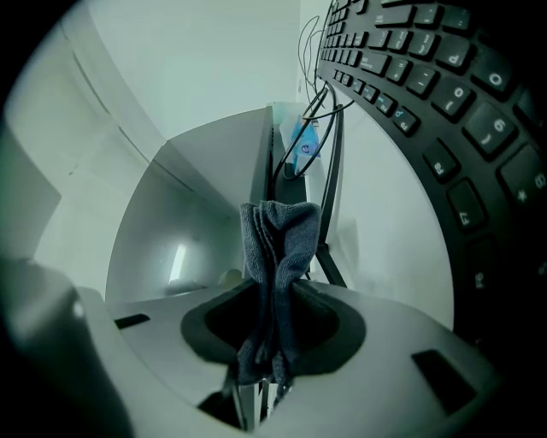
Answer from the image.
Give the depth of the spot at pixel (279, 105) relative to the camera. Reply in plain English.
From the lens, the spot at pixel (279, 105) is about 0.345 m away.
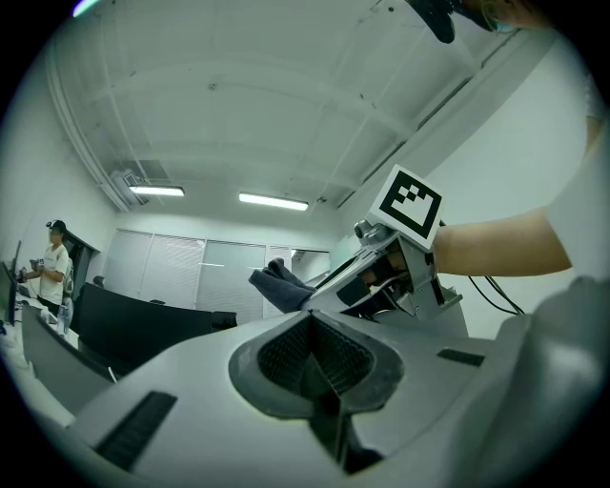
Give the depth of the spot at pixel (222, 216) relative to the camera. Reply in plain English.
From the lens, the spot at pixel (222, 216) is about 2.726 m away.
